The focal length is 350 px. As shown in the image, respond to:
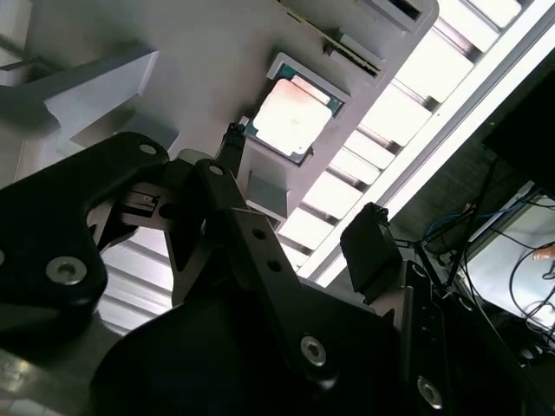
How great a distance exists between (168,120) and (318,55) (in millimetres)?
113

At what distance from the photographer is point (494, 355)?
0.09m

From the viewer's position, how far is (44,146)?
0.376 feet

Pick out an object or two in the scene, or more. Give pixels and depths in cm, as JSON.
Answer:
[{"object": "cpu", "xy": [290, 117], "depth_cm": 23.0}]

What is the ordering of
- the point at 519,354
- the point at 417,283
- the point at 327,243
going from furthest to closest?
the point at 519,354 > the point at 327,243 > the point at 417,283

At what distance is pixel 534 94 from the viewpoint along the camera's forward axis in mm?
1038

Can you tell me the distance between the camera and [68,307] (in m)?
0.06

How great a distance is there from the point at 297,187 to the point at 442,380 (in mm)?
212

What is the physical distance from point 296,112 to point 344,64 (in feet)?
0.14

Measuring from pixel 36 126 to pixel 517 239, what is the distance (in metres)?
1.42

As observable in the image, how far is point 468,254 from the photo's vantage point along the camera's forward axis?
1.23 meters

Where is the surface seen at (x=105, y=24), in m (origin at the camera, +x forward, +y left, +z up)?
(0.215, 0.108, 0.115)

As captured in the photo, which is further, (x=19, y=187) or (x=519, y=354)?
(x=519, y=354)

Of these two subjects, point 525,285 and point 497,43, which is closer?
point 497,43

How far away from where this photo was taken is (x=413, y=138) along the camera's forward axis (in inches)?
10.26

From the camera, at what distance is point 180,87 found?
235mm

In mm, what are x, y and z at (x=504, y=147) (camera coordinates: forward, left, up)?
(1071, -718, 185)

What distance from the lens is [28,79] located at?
21.4cm
